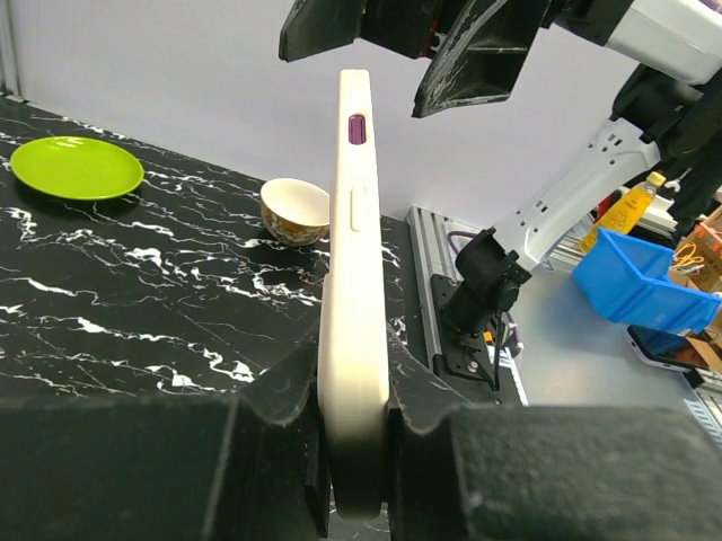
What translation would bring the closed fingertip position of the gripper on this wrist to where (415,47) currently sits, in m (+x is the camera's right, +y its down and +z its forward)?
(0.031, -0.146, 0.094)

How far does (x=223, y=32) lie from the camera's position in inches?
26.90

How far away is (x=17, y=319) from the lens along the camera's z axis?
0.419 meters

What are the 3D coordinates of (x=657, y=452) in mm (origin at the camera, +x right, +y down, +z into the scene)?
(22, 13, 32)

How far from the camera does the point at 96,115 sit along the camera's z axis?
0.756m

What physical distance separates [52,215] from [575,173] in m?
0.623

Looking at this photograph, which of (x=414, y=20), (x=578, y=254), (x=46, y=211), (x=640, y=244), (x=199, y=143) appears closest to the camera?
(x=414, y=20)

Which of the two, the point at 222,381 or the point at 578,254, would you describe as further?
the point at 578,254

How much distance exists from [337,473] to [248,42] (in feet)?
2.474

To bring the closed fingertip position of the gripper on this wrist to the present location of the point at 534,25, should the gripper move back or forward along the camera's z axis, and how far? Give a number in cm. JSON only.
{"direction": "forward", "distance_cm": 5.8}

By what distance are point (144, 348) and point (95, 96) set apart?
1.747 ft

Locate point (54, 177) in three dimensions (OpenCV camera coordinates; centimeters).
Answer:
(-40.6, -12.8, 57.3)

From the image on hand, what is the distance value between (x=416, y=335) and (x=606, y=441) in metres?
0.592

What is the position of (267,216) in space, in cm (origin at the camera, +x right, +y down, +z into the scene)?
(-13.1, -8.0, 60.9)

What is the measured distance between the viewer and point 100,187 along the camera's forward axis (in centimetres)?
59.1

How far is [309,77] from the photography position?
2.391 ft

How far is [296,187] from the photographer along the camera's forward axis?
67.3cm

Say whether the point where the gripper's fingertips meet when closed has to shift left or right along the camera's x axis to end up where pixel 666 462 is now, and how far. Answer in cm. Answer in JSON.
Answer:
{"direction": "right", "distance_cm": 2.4}

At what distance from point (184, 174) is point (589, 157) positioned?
57.5 cm

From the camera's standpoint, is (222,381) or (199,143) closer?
(222,381)

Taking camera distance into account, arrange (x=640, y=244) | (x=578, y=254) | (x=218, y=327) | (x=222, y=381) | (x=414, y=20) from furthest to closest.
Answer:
(x=578, y=254) > (x=640, y=244) > (x=218, y=327) > (x=222, y=381) > (x=414, y=20)

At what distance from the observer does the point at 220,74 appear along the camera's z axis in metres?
0.722

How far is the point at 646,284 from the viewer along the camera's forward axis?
2.492ft

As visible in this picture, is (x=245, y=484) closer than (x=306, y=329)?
Yes

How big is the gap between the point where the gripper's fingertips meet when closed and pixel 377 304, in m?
0.060

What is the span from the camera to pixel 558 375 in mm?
657

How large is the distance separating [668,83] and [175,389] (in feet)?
1.899
